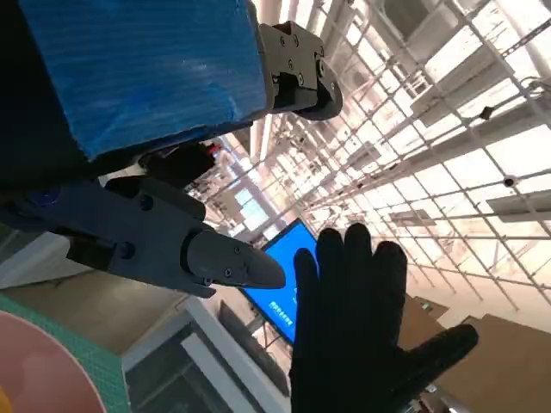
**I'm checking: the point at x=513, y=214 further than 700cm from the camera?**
no

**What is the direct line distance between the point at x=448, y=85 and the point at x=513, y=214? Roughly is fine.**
approximately 131cm

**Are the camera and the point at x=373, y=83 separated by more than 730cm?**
no

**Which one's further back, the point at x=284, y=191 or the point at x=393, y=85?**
the point at x=284, y=191

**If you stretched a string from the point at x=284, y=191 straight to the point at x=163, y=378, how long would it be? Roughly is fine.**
approximately 470cm

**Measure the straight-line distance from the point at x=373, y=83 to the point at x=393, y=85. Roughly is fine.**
approximately 27cm

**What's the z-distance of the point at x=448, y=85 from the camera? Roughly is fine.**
approximately 269cm

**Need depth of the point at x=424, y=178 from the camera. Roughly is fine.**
approximately 388cm

